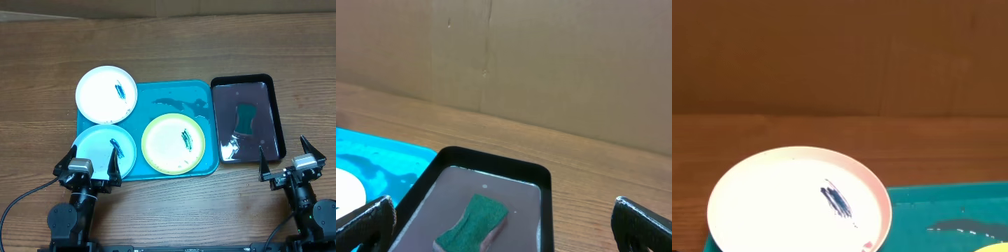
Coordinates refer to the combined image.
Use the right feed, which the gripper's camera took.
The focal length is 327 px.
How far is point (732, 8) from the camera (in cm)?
52.0
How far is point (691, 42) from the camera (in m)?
0.55
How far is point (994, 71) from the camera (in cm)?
61.5
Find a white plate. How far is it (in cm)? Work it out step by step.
Pixel: (799, 211)
Opposite edges: (707, 213), (890, 213)
Span in the image = 890 − 707 = 183 px
Actual span ≈ 18.2 cm
Distance from the camera = focal length × actual span / span in the image = 327 × 18.2 / 183 = 32.5 cm
